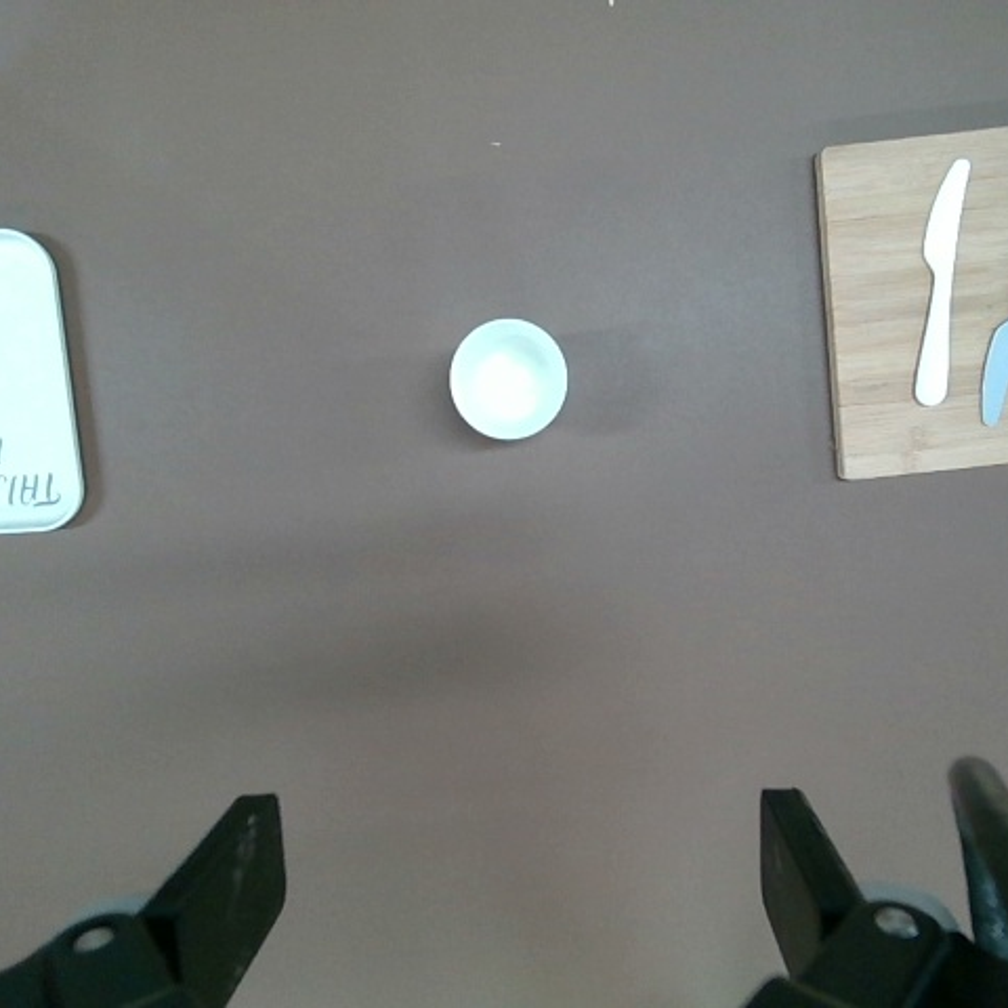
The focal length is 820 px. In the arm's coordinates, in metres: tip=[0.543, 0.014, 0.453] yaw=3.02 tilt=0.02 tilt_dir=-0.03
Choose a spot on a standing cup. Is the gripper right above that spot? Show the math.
Standing cup: pixel (511, 376)
Spot straight below the gripper: (563, 515)
Offset right in the picture ≈ -0.034 m
Offset up in the picture ≈ 0.102 m
Picture right, in the arm's axes = (cos(yaw), sin(yaw)) = (cos(3.02), sin(3.02)) = (-0.993, 0.121)
Picture up, in the arm's axes = (-sin(yaw), cos(yaw)) = (-0.121, -0.993)
Move = offset right × picture right + offset up × picture up = -0.034 × (-0.993, 0.121) + 0.102 × (-0.121, -0.993) = (0.021, -0.105) m
Target = tip + move = (0.543, 0.014) + (0.021, -0.105) = (0.564, -0.091) m
Length of the move = √(0.021² + (-0.105)²) = 0.107 m
Lined up (within 0.02 m)? 0.107 ≥ 0.02, so no
